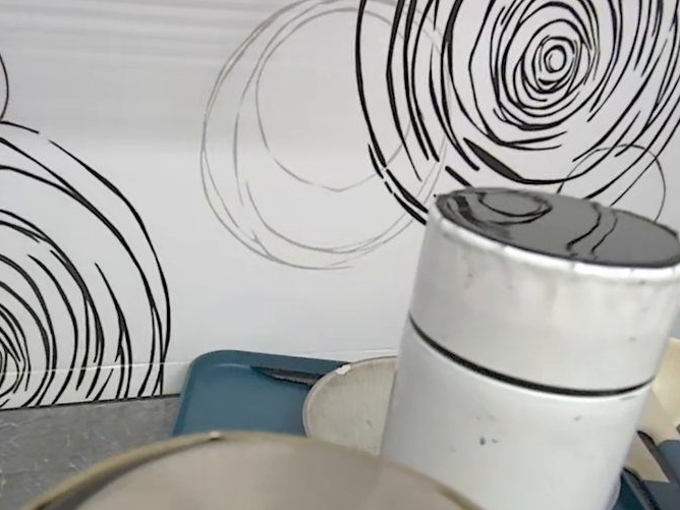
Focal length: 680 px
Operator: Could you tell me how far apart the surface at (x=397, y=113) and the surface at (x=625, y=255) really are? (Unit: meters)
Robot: Approximately 0.408 meters.
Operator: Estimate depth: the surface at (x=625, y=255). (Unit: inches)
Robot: Approximately 6.6 inches.
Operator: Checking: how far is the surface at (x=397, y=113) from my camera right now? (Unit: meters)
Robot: Approximately 0.563 meters.
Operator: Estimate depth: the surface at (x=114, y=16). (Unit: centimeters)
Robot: Approximately 46.2 centimeters.
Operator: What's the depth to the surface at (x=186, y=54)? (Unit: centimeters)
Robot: Approximately 48.8 centimeters.
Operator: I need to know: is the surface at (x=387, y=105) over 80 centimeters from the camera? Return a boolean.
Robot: False
